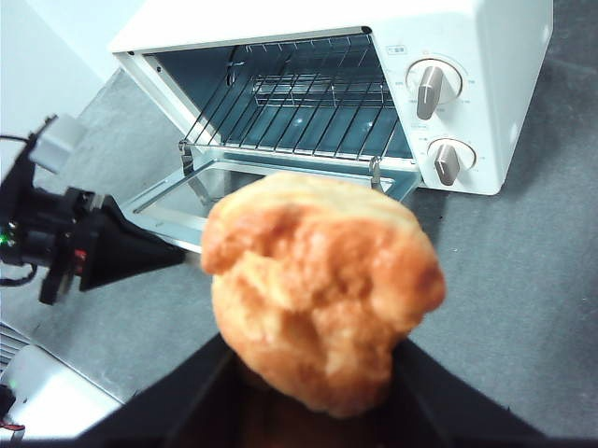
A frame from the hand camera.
> Distance of the golden bread at 318,288 from the lens? A rough figure will do. Tell me briefly.
The camera is separated from the golden bread at 318,288 by 8 cm.
> Distance of the open oven at 485,56 from the lens? A rough figure will do. Tell me briefly.
The camera is separated from the open oven at 485,56 by 25 cm.
> Distance of the surface at 95,43 from the lens? A rough figure will do. Tell me briefly.
The camera is separated from the surface at 95,43 by 131 cm.
> Distance of the surface at 450,186 from the lens? A rough figure will do. Tell me briefly.
The camera is separated from the surface at 450,186 by 37 cm.
> Distance of the surface at 577,15 from the lens? A rough figure will do. Tell me briefly.
The camera is separated from the surface at 577,15 by 45 cm.
> Distance of the surface at 489,48 from the lens? A rough figure will do. Tell me briefly.
The camera is separated from the surface at 489,48 by 25 cm.
> What is the depth value of the surface at 66,152? A rough figure will do. Tell me briefly.
In camera coordinates, the surface at 66,152 has a depth of 37 cm.
